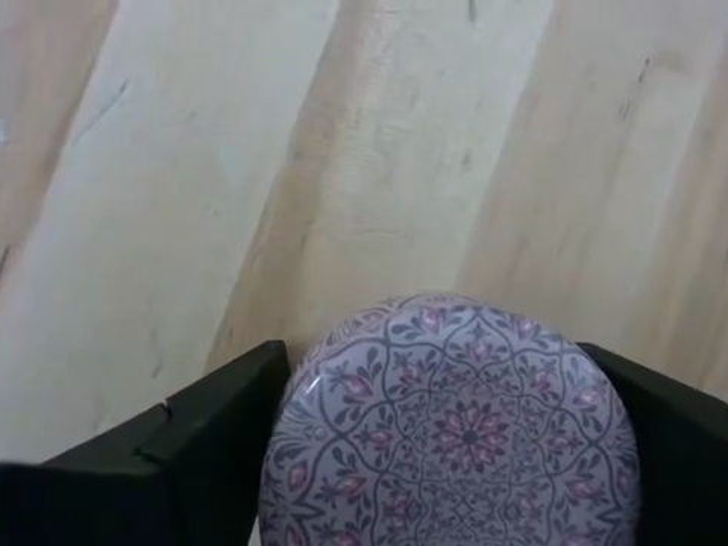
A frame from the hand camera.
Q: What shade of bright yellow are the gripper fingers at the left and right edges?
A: They're black, not yellow.
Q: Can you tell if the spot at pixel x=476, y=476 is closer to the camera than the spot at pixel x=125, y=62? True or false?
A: True
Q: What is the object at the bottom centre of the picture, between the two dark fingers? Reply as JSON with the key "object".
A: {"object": "a rounded lilac item with an ornate floral pattern"}
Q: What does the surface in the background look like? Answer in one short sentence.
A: It has pale and light-brown wood-like bands running diagonally, with a few dark marks.
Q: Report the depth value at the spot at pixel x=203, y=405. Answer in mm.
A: 75
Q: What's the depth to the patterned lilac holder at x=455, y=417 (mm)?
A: 73
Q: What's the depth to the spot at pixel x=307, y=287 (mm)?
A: 105
